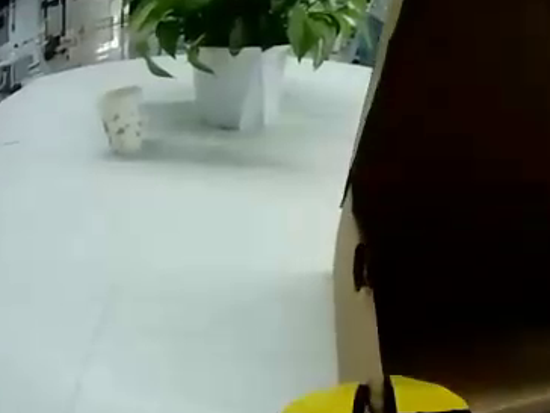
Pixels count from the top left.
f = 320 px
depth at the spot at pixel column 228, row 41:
36.6cm
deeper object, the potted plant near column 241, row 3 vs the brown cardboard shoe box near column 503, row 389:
the potted plant
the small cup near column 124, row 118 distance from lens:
39.9cm
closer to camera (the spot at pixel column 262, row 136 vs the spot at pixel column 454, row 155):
the spot at pixel column 454, row 155
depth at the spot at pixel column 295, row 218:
31.4cm
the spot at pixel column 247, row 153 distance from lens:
41.9cm
